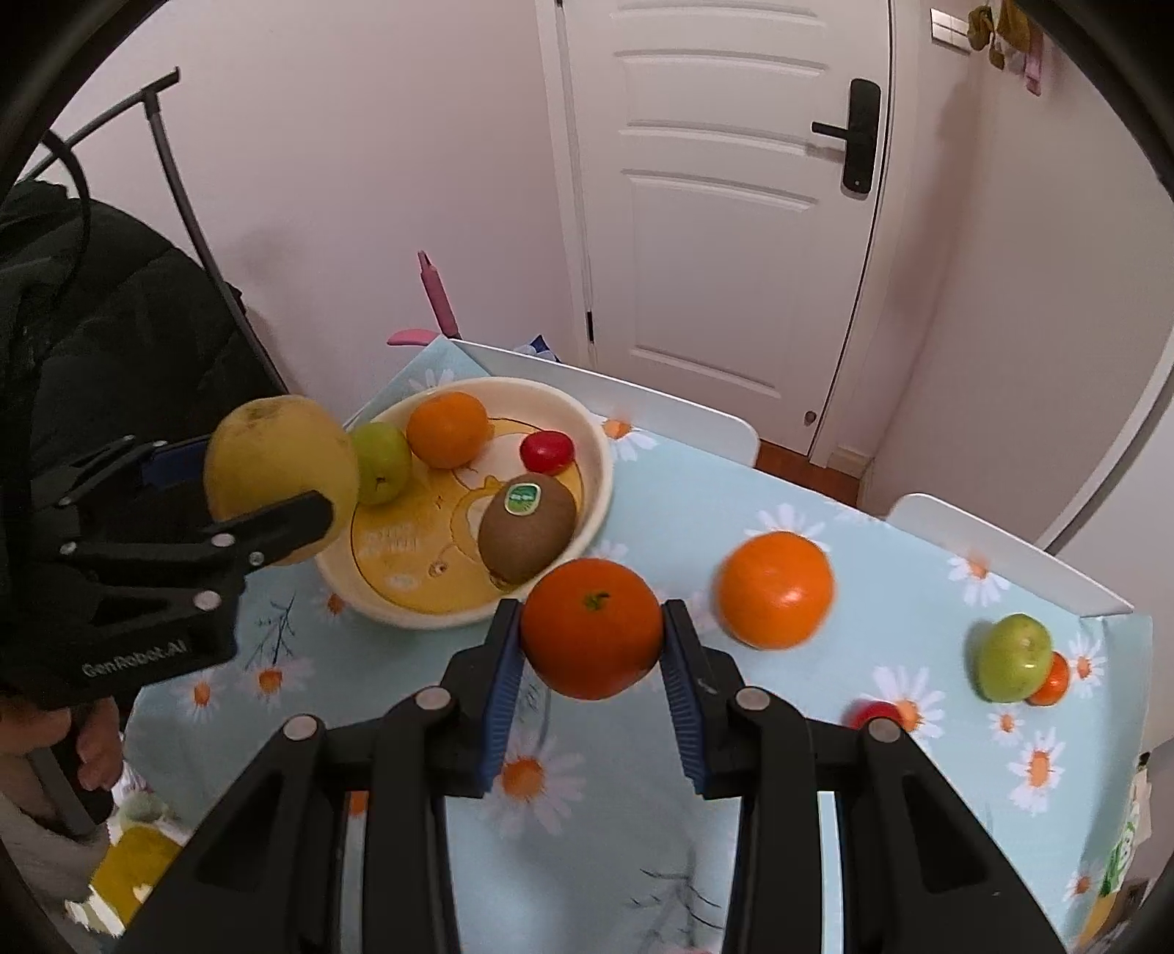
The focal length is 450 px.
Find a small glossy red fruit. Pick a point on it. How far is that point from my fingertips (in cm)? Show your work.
Where the fingertips would meet: at (591, 624), depth ≈ 12.9 cm
Small glossy red fruit: at (548, 452), depth ≈ 28.5 cm
Forward = object depth − fingertip depth = 28.5 − 12.9 = 15.6 cm
Right of the fingertips ≈ -2.6 cm
Down from the fingertips ≈ -6.7 cm
Distance = √(forward² + right² + down²) = √(15.6² + (-2.6)² + (-6.7)²) = 17.2 cm
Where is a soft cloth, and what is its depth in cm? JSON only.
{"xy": [593, 849], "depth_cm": 16.2}
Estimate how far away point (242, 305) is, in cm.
46.0
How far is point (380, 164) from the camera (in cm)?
57.9
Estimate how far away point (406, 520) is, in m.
0.285
